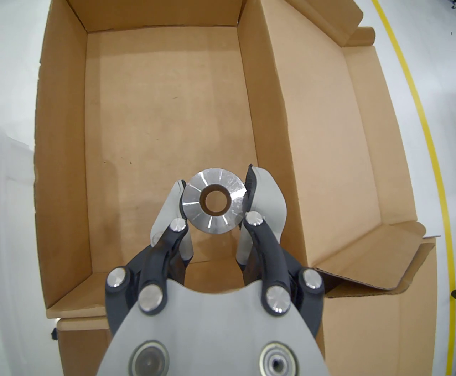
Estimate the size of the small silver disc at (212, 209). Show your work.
True size ≈ 4.1 cm
Endpoints: (210, 233), (217, 168)
Size in pixels = √((217 - 210)² + (233 - 168)²) = 65 px
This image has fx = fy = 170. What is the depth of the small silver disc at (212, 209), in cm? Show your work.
Depth = focal length · true size / size in pixels = 170 · 4.1 / 65 = 10.7 cm
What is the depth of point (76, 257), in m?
0.16
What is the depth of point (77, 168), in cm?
17.7
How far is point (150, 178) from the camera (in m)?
0.20
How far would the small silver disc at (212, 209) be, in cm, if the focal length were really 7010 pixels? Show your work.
Depth = focal length · true size / size in pixels = 7010 · 4.1 / 65 = 442.2 cm
